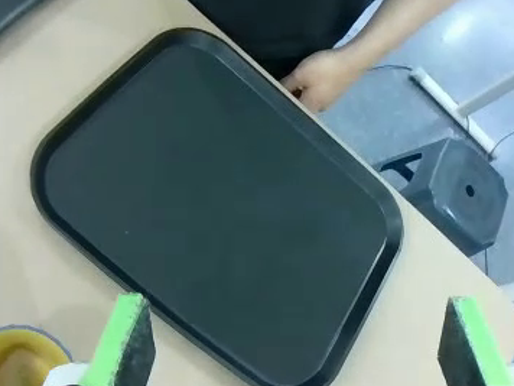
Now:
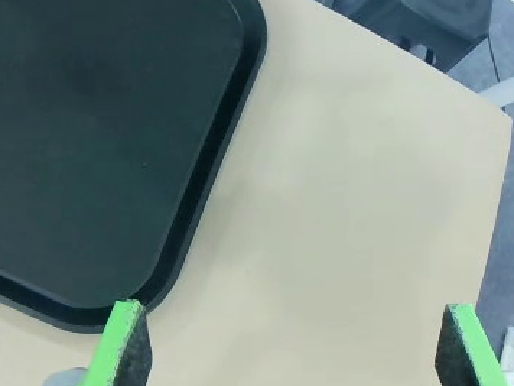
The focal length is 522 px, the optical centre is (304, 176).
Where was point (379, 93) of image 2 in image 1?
[453, 287]
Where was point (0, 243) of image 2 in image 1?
[226, 332]
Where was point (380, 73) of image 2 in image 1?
[456, 274]
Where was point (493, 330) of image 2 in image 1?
out of view
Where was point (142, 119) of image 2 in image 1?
[326, 275]
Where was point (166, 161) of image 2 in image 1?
[336, 305]
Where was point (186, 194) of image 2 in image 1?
[344, 328]
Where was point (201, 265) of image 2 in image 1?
[342, 374]
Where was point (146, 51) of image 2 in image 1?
[333, 231]
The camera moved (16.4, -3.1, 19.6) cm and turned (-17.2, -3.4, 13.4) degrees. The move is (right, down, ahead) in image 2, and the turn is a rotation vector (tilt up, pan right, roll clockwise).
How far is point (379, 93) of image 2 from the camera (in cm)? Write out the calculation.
Same point in image 1: (453, 287)
Lens distortion: too large to triangulate
Depth by eye ≈ 40.4 cm
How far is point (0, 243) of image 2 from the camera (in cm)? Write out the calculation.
Same point in image 1: (226, 332)
Lens distortion: too large to triangulate
Depth by eye ≈ 28.3 cm
